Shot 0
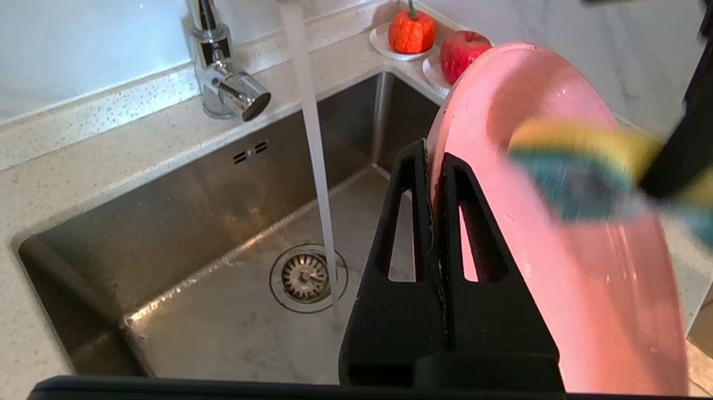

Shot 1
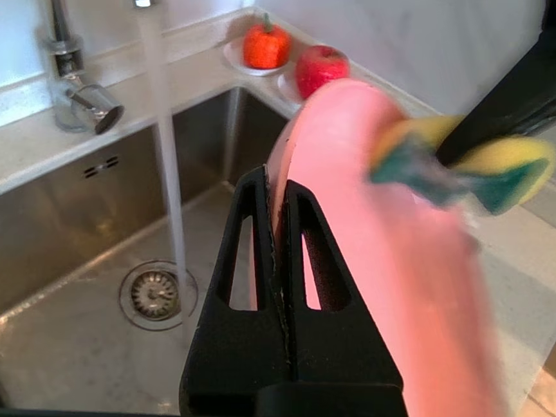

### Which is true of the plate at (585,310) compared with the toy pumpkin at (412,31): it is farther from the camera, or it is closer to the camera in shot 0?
closer

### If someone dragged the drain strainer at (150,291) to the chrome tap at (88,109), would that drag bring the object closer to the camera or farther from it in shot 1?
closer

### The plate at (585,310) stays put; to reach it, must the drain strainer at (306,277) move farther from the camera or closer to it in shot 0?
closer

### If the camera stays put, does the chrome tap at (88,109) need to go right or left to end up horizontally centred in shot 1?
right

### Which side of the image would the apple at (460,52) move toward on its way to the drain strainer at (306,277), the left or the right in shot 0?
left

